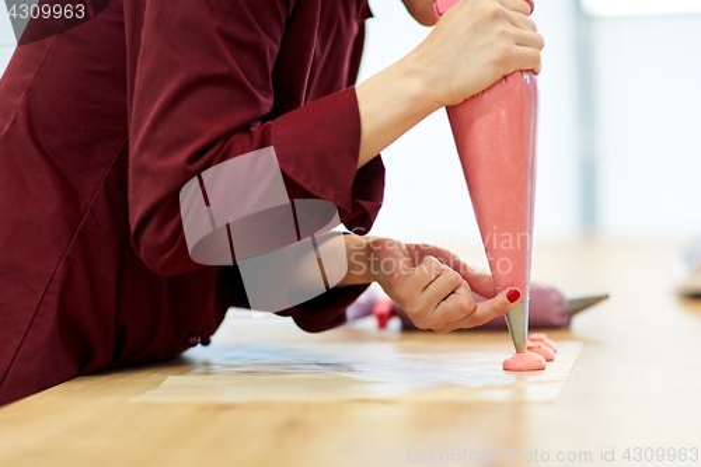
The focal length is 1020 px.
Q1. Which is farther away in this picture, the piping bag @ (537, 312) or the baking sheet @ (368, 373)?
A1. piping bag

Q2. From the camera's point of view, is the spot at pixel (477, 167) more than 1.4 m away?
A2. No.

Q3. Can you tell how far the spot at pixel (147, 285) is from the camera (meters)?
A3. 1.042

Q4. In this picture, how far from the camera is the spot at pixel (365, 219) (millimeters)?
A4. 934

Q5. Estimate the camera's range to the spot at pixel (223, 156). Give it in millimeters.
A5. 873

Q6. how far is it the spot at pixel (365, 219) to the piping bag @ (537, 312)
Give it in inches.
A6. 19.6

